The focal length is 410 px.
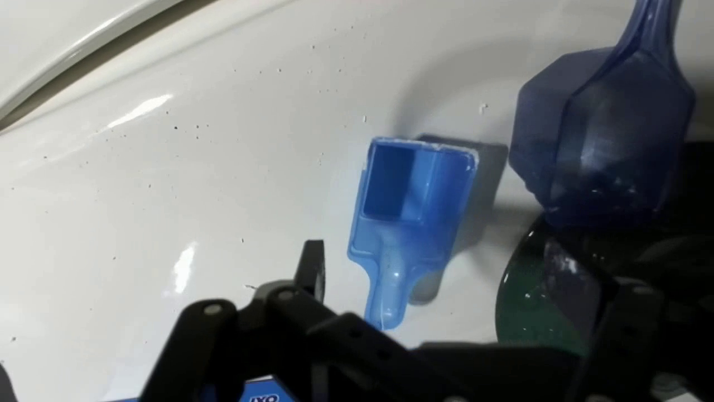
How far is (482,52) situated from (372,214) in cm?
11.9

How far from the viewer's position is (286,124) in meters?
0.25

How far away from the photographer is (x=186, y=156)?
257 mm

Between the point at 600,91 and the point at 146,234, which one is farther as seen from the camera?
the point at 146,234

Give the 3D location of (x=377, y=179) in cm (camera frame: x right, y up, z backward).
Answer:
(1.1, 1.5, -26.2)

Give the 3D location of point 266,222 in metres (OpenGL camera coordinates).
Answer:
(-0.064, -0.013, -0.279)

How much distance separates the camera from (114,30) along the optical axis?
0.24 m

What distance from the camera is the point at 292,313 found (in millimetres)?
107

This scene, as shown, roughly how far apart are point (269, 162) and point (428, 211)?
107 millimetres

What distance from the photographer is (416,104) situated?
10.02 inches

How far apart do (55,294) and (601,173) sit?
35.7 cm

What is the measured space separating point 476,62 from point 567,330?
212mm

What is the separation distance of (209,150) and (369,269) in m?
0.13

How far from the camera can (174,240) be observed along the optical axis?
0.918ft

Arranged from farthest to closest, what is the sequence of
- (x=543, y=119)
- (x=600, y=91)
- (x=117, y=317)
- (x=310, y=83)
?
1. (x=117, y=317)
2. (x=310, y=83)
3. (x=543, y=119)
4. (x=600, y=91)

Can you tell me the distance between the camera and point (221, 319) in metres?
0.10

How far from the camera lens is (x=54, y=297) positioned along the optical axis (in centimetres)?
29.1

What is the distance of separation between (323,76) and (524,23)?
122mm

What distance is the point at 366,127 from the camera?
258 millimetres

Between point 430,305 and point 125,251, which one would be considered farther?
point 430,305

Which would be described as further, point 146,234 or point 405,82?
point 146,234

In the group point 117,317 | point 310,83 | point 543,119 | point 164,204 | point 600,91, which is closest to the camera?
point 600,91

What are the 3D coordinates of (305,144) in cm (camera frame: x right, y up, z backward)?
(-3.5, 3.7, -26.0)
